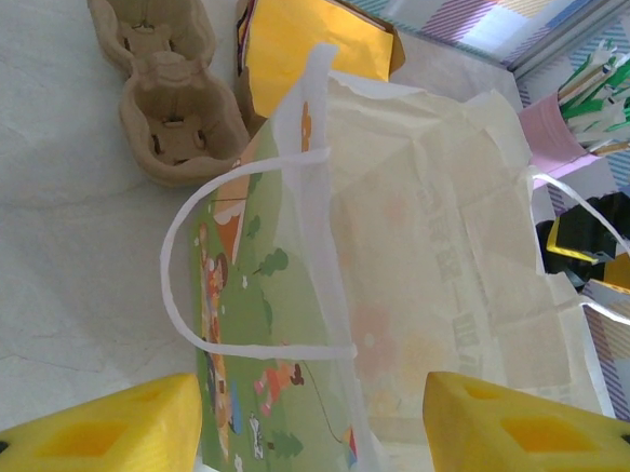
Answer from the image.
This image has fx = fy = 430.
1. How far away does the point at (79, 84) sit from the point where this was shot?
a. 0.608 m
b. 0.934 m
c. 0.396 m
c
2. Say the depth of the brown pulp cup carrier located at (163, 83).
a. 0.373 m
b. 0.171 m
a
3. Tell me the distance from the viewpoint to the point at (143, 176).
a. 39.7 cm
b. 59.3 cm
a
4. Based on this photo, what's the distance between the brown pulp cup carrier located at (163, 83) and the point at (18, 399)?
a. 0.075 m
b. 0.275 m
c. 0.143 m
b
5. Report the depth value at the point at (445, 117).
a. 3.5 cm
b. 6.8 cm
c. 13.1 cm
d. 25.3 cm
d
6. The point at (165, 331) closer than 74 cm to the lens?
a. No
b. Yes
b
